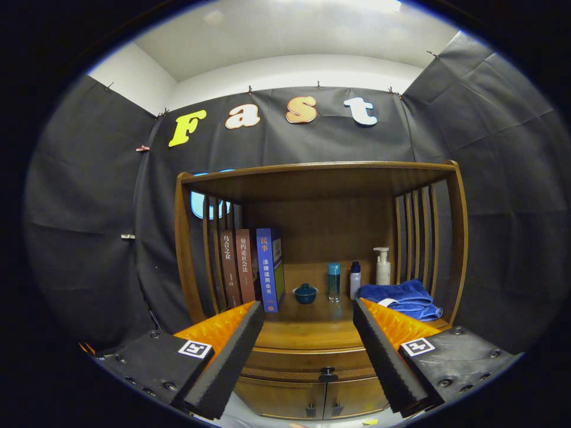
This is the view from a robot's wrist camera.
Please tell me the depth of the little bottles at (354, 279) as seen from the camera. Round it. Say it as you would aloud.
twenty-one inches
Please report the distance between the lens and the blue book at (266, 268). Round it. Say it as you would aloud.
nineteen inches
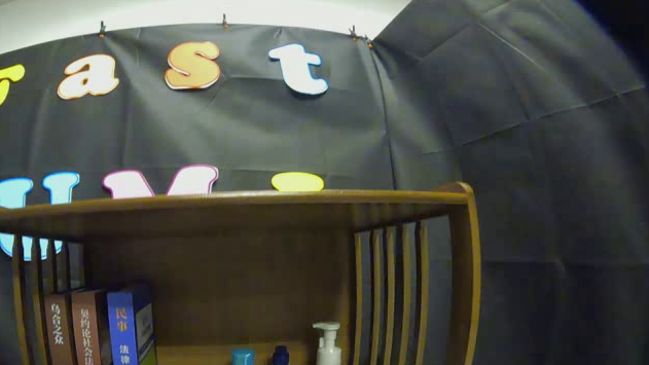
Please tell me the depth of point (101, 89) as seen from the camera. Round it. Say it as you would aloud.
thirty-five inches
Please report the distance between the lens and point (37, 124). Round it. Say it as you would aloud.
thirty inches
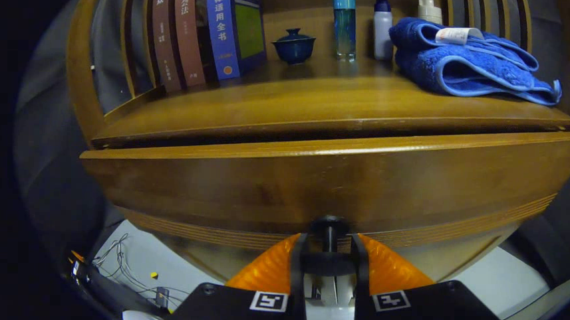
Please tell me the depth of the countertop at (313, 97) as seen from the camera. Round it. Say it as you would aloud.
six inches
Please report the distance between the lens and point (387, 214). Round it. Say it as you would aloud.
four inches
